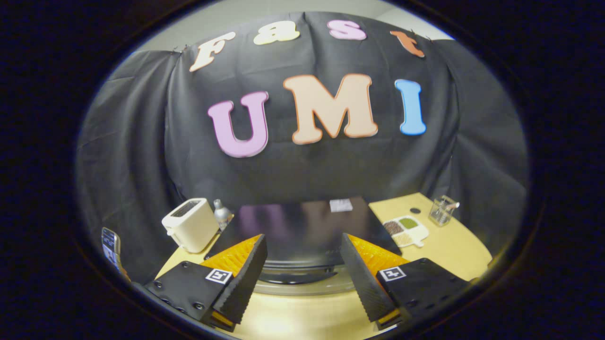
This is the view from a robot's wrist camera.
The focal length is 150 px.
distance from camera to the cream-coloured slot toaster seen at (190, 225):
38 centimeters
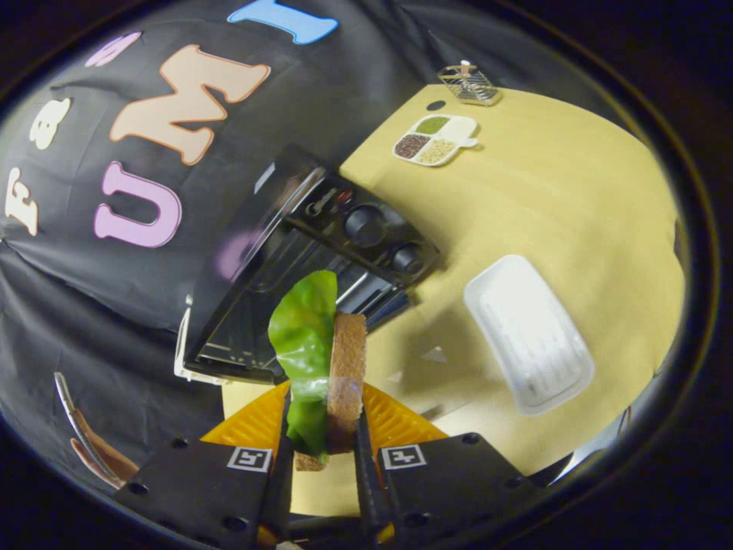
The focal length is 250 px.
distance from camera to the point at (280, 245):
20 centimeters
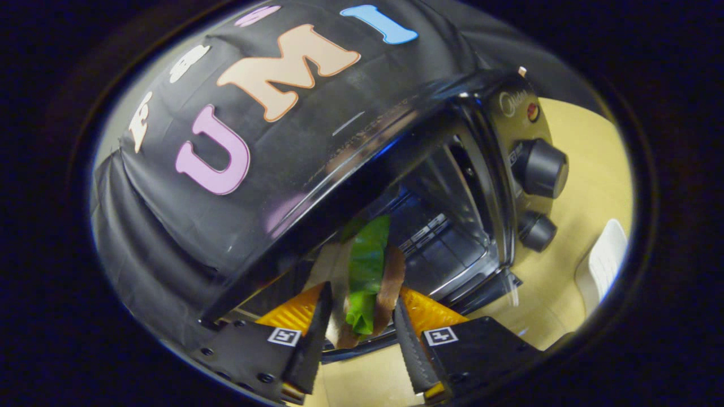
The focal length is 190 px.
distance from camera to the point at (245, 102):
36 centimeters
